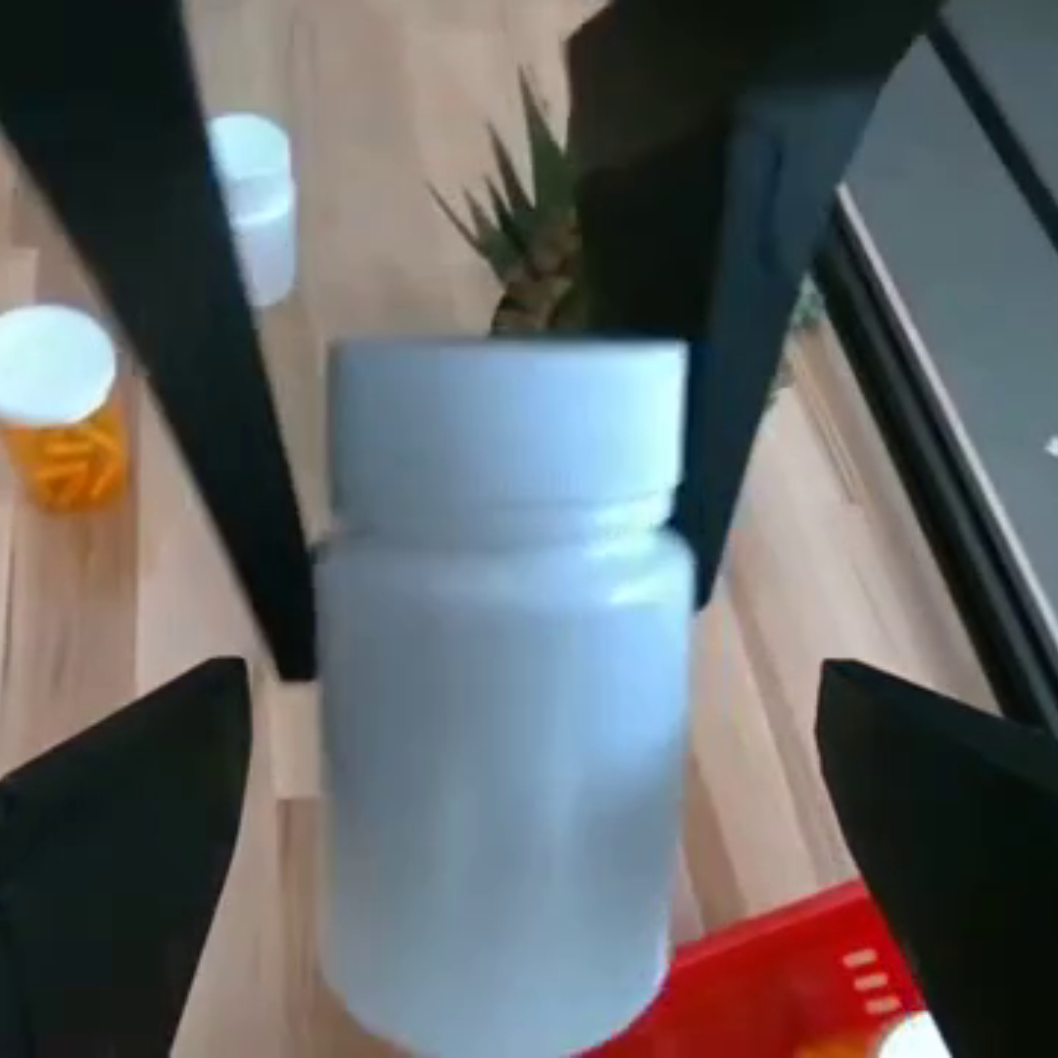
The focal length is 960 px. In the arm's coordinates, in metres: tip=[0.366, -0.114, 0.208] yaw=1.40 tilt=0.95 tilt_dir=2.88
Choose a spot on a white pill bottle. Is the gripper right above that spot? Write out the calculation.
White pill bottle: pixel (504, 562)
Spot straight below the gripper: (552, 689)
Offset right in the image ≈ -0.011 m
Offset up in the image ≈ -0.002 m
Image right, in the arm's axes = (cos(yaw), sin(yaw)) = (cos(1.40), sin(1.40)) = (0.170, 0.985)
Image up, in the arm's axes = (-sin(yaw), cos(yaw)) = (-0.985, 0.170)
Move = offset right × image right + offset up × image up = -0.011 × (0.170, 0.985) + (-0.002) × (-0.985, 0.170) = (0.000, -0.011) m
Goal = tip + move = (0.366, -0.114) + (0.000, -0.011) = (0.366, -0.125) m
Distance to move = √(0.000² + (-0.011)²) = 0.011 m
Lined up (within 0.02 m)? 0.011 < 0.02, so yes
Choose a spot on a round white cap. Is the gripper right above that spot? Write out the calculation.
Round white cap: pixel (39, 354)
Spot straight below the gripper: (552, 689)
Offset right in the image ≈ -0.129 m
Offset up in the image ≈ 0.167 m
Image right, in the arm's axes = (cos(yaw), sin(yaw)) = (cos(1.40), sin(1.40)) = (0.170, 0.985)
Image up, in the arm's axes = (-sin(yaw), cos(yaw)) = (-0.985, 0.170)
Move = offset right × image right + offset up × image up = -0.129 × (0.170, 0.985) + 0.167 × (-0.985, 0.170) = (-0.186, -0.099) m
Goal = tip + move = (0.366, -0.114) + (-0.186, -0.099) = (0.180, -0.213) m
Distance to move = √((-0.186)² + (-0.099)²) = 0.211 m
Lined up (within 0.02 m)? 0.211 ≥ 0.02, so no
